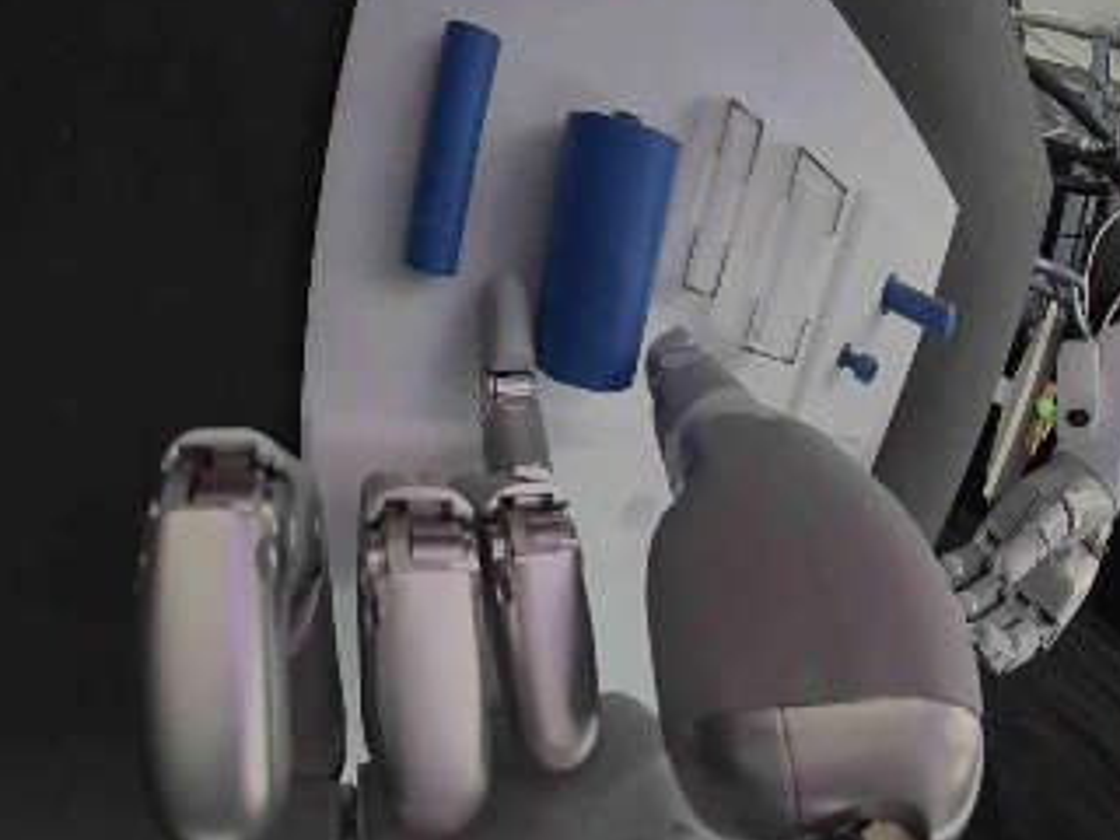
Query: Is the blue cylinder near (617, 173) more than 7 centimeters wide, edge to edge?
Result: Nope
